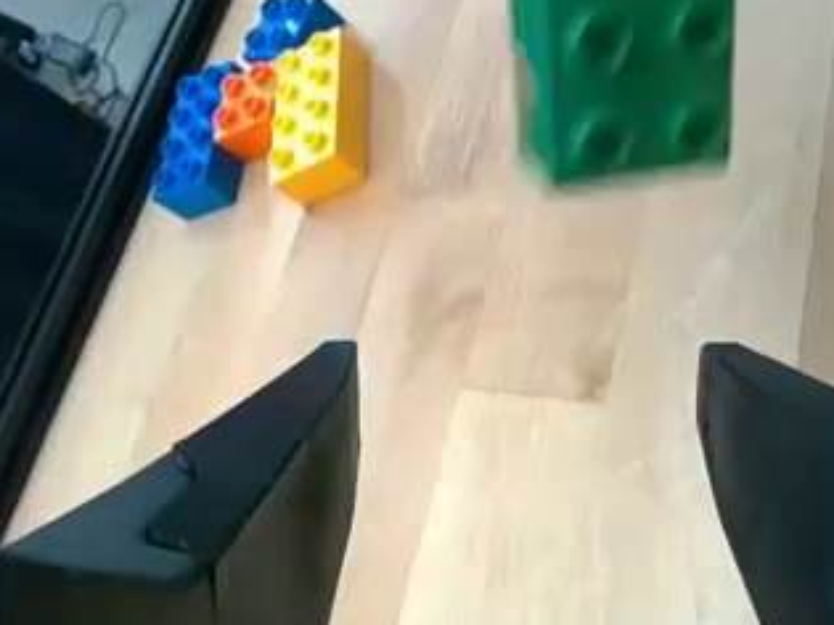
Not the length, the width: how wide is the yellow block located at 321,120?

0.035 metres

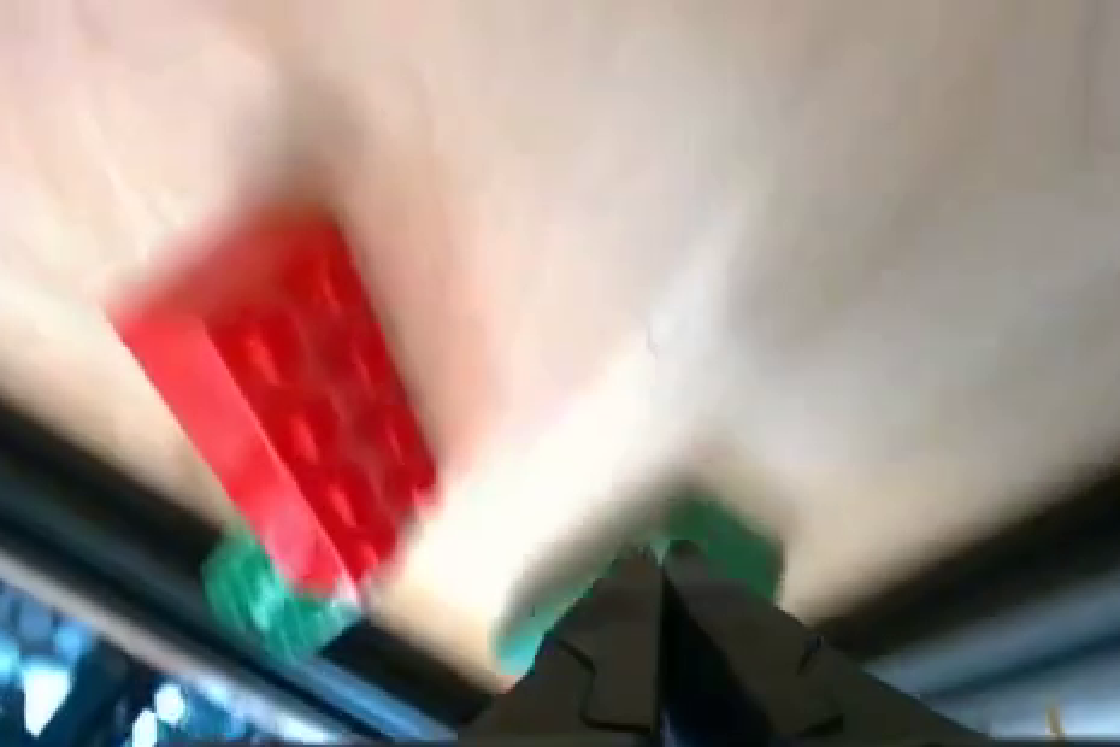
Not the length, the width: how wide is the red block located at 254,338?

0.033 metres

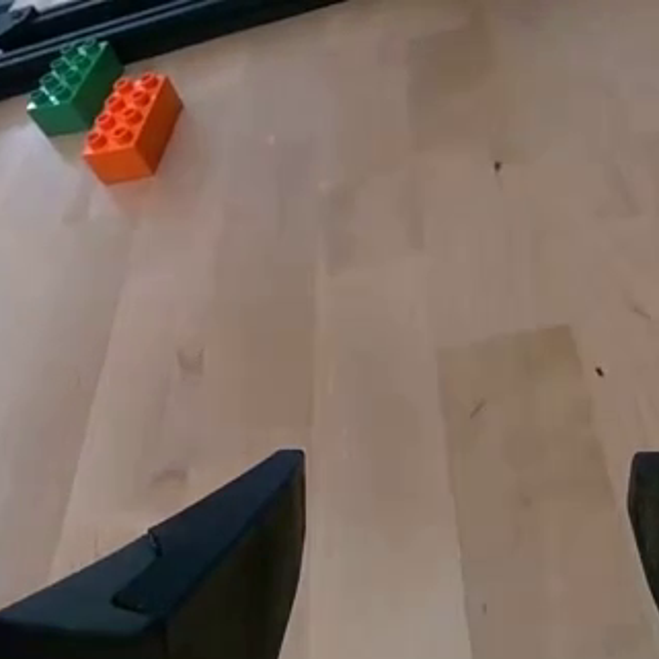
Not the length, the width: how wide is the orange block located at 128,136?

0.035 metres

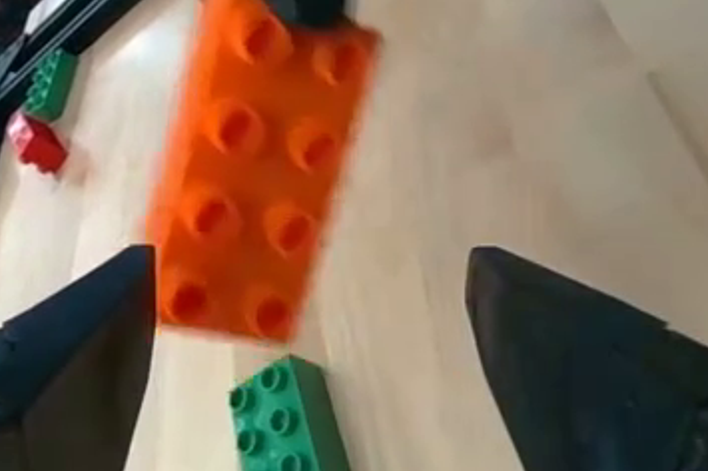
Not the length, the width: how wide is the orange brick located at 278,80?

0.030 metres

